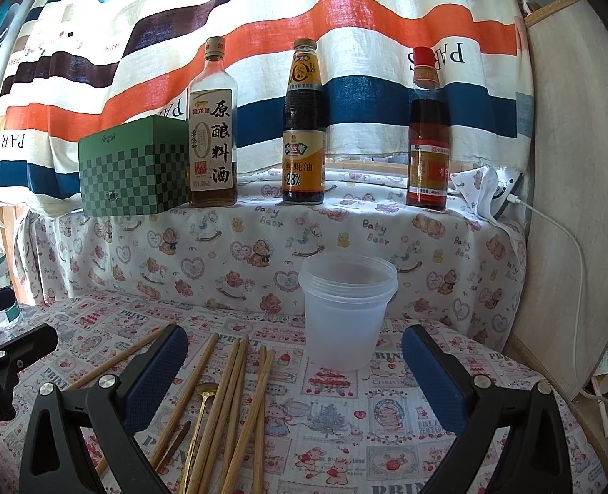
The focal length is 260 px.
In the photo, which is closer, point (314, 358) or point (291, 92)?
point (314, 358)

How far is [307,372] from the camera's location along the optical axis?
24.1 cm

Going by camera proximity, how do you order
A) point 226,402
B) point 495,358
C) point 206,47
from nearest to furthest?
1. point 226,402
2. point 495,358
3. point 206,47

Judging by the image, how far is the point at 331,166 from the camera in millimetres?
436

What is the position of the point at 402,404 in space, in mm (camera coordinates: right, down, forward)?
(93, 146, 193)

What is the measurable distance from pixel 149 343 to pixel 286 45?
465 mm

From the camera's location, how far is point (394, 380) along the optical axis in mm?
225

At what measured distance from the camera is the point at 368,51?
257 mm

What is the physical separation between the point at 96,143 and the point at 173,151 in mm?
133

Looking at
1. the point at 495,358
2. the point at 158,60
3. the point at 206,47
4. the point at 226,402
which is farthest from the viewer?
the point at 158,60

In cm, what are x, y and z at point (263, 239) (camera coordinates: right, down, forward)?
(-5.2, -1.0, 32.1)

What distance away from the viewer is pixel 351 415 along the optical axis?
18.5 centimetres

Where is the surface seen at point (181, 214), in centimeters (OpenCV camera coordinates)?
(-16.6, -4.4, 31.9)

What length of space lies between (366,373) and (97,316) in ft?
1.275

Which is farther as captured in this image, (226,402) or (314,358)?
(314,358)

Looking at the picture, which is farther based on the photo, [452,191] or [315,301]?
[452,191]

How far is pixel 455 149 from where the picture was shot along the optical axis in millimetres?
296

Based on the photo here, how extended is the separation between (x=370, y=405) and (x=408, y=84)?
16.54 inches

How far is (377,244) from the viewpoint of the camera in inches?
12.15

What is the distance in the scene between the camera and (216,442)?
147 millimetres

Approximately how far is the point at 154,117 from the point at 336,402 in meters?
0.383

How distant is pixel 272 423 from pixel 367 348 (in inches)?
4.64

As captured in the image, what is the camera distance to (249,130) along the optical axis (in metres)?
0.354
